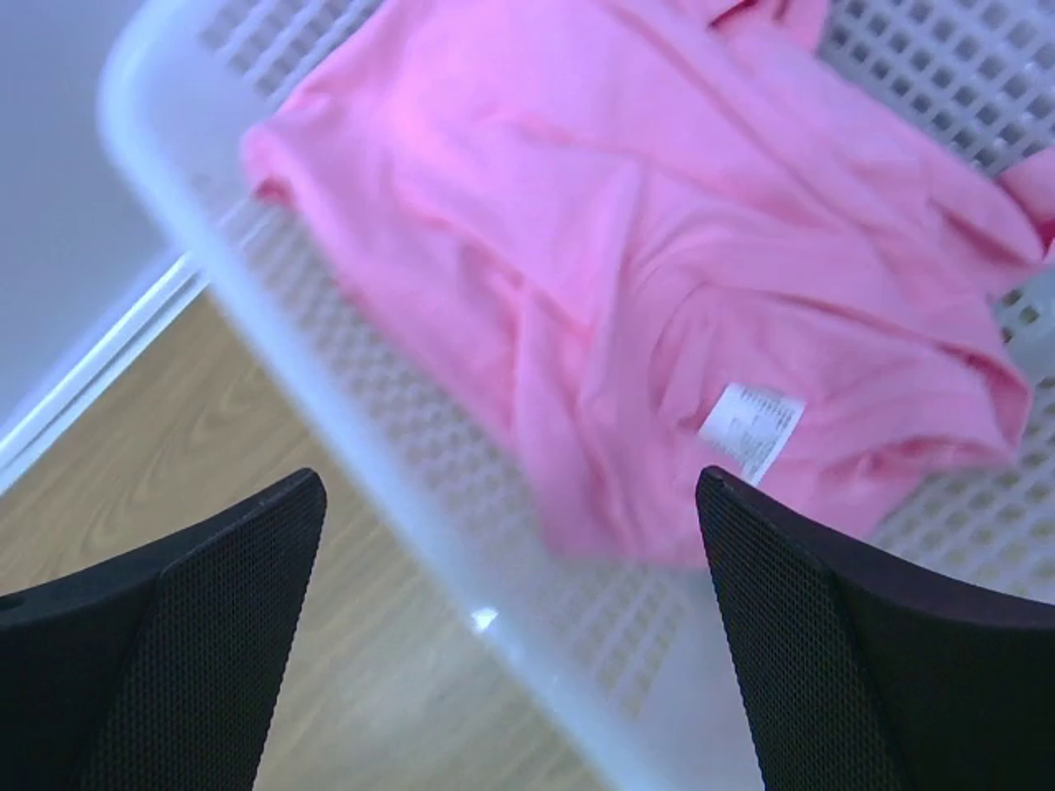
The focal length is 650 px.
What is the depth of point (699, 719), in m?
0.209
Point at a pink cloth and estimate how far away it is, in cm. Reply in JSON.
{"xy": [610, 210], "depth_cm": 25.7}
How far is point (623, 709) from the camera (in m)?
0.192
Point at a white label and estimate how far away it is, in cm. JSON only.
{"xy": [752, 421], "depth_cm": 24.5}
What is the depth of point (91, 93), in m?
0.256
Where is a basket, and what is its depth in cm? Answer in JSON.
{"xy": [617, 643], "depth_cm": 21.5}
